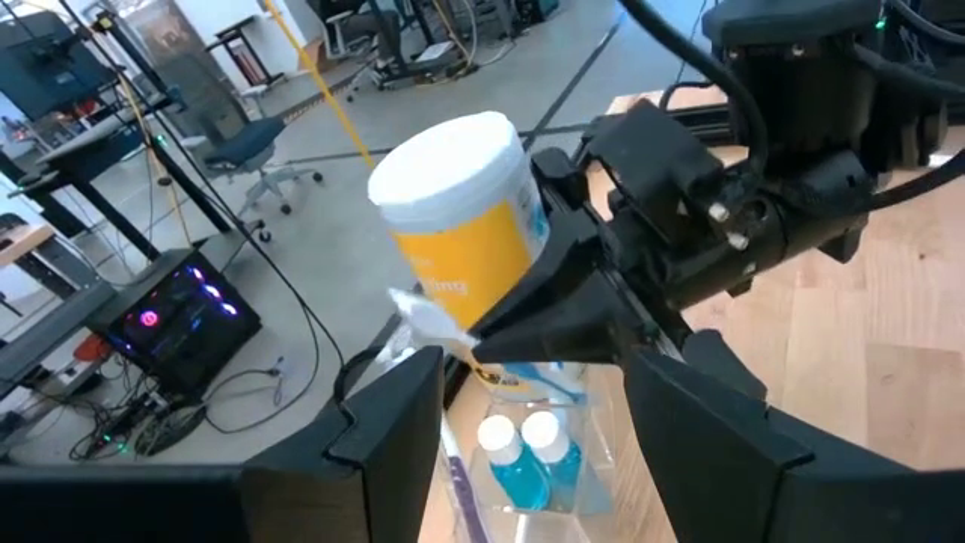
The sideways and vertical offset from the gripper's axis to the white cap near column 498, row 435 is 0.4 cm left and 12.7 cm down.
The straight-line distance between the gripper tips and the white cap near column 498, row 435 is 18.7 cm.
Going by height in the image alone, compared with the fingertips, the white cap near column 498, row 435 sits lower.
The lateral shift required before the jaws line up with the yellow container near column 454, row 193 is 3.0 cm left.
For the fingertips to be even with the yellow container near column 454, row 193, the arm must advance 18.9 cm.
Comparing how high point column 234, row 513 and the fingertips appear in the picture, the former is lower.
